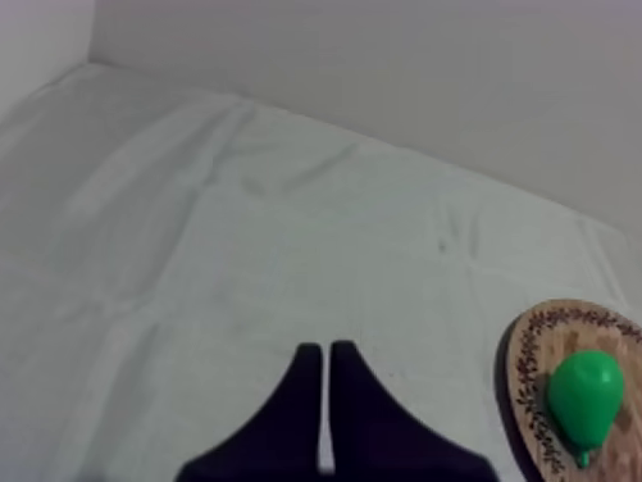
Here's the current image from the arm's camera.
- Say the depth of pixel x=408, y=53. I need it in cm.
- 61.7 cm.
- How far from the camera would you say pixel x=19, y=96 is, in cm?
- 51.5 cm.
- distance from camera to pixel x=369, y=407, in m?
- 0.088 m.
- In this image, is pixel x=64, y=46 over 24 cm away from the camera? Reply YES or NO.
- YES.
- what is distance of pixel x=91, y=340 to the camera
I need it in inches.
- 12.3 in.
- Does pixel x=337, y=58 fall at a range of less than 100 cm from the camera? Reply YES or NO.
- YES.
